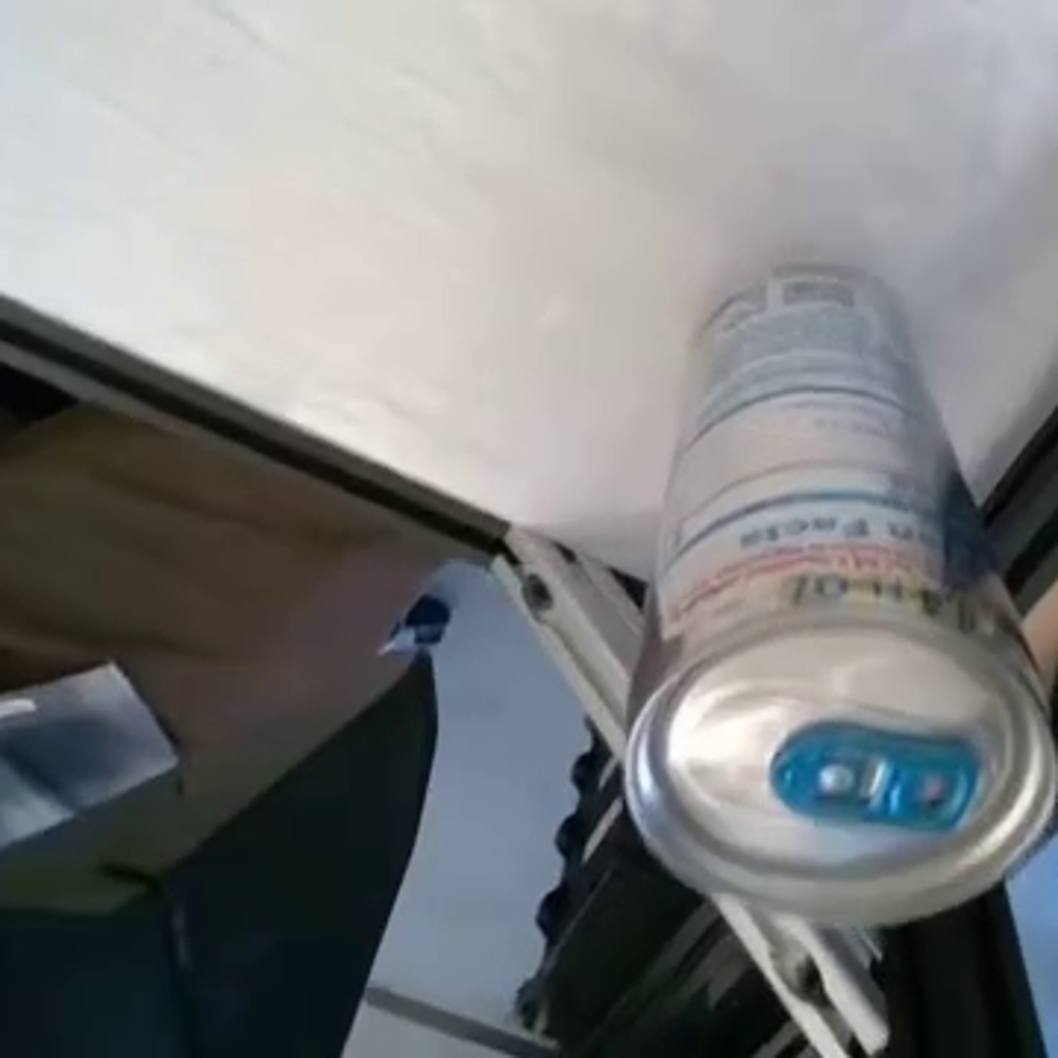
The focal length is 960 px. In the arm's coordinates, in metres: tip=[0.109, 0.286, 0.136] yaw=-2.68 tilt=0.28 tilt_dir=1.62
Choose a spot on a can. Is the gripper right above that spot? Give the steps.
Can: at (839, 733)
Spot straight below the gripper: (763, 690)
Gap right in the picture ≈ 0.009 m
Gap up in the picture ≈ -0.002 m
Picture right, in the arm's axes = (cos(yaw), sin(yaw)) = (cos(-2.68), sin(-2.68)) = (-0.895, -0.445)
Picture up, in the arm's axes = (-sin(yaw), cos(yaw)) = (0.445, -0.895)
Move = gap right × picture right + gap up × picture up = 0.009 × (-0.895, -0.445) + (-0.002) × (0.445, -0.895) = (-0.009, -0.002) m
Target = tip + move = (0.109, 0.286) + (-0.009, -0.002) = (0.100, 0.284) m
Length of the move = √((-0.009)² + (-0.002)²) = 0.009 m
Lined up (within 0.02 m)? 0.009 < 0.02, so yes
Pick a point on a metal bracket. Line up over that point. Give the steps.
Metal bracket: at (565, 589)
Spot straight below the gripper: (763, 690)
Gap right in the picture ≈ -0.052 m
Gap up in the picture ≈ -0.079 m (measured in the arm's xy plane; from this camera angle, the point appears above the landing spot)
Picture right, in the arm's axes = (cos(yaw), sin(yaw)) = (cos(-2.68), sin(-2.68)) = (-0.895, -0.445)
Picture up, in the arm's axes = (-sin(yaw), cos(yaw)) = (0.445, -0.895)
Move = gap right × picture right + gap up × picture up = -0.052 × (-0.895, -0.445) + (-0.079) × (0.445, -0.895) = (0.011, 0.094) m
Target = tip + move = (0.109, 0.286) + (0.011, 0.094) = (0.120, 0.380) m
Length of the move = √(0.011² + 0.094²) = 0.095 m
Lined up before the move (within 0.02 m)? 0.095 ≥ 0.02, so no
